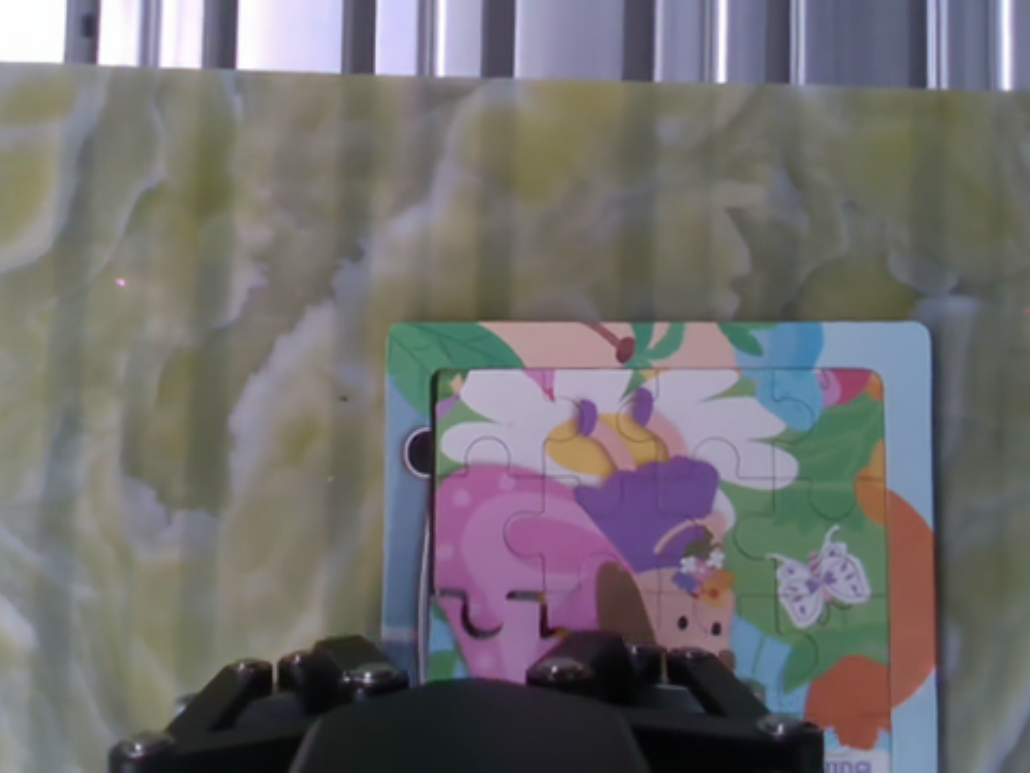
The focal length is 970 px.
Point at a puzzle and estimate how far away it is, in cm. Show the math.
Pixel: (666, 494)
Edge pixels: (389, 545), (932, 548)
Size in the image = √((932 - 389)² + (548 - 545)²) = 543 px
Actual size ≈ 14.5 cm
Depth = focal length · actual size / size in the image = 970 · 14.5 / 543 = 25.9 cm
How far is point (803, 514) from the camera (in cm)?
25.8
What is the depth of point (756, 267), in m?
0.27
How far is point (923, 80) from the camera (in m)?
0.27
